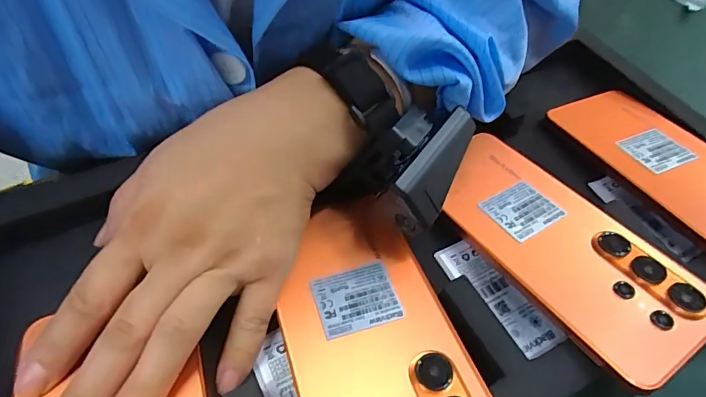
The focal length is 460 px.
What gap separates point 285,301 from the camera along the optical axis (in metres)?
0.226

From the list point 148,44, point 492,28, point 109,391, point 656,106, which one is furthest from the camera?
point 656,106

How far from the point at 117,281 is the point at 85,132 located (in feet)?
0.312

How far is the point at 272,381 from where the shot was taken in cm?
22.2

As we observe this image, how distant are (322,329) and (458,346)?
2.47 inches

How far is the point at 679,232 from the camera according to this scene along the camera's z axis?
0.272 metres

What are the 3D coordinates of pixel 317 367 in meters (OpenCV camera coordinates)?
(-0.016, 0.074, 0.205)

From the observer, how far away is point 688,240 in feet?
0.887

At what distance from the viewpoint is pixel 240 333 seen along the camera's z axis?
0.711ft

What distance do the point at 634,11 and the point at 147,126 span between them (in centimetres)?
51.0

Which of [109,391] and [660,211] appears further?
[660,211]

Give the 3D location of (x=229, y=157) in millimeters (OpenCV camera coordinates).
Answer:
(-58, -19, 217)

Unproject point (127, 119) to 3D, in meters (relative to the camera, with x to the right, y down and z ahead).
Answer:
(-0.119, -0.042, 0.244)

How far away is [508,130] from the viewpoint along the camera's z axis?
34.2cm

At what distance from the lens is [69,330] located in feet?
0.651

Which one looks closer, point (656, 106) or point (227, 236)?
point (227, 236)

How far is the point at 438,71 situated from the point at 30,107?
20.3 cm

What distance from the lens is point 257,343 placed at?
0.720 ft

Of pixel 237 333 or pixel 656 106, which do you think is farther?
pixel 656 106

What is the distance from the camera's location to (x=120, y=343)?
7.51 inches

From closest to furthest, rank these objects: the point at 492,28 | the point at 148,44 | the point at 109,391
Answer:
the point at 109,391 → the point at 148,44 → the point at 492,28

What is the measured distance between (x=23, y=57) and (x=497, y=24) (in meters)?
0.239

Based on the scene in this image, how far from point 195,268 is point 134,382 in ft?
0.164
